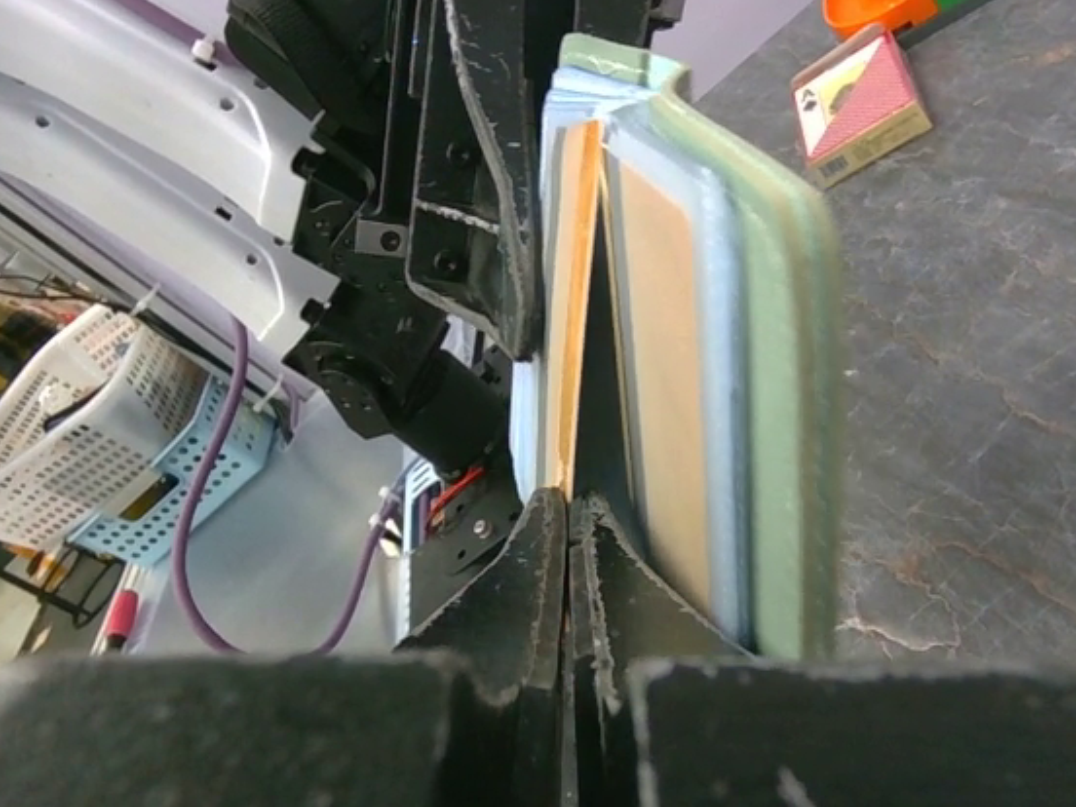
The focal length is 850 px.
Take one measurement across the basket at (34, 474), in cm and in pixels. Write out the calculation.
Actual size ≈ 25.0 cm
Edge pixels: (4, 540), (158, 336)
Size in pixels = √((158 − 4)² + (540 − 336)²) = 256 px
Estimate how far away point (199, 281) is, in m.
0.435
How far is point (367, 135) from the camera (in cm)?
33.0
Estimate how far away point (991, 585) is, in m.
0.279
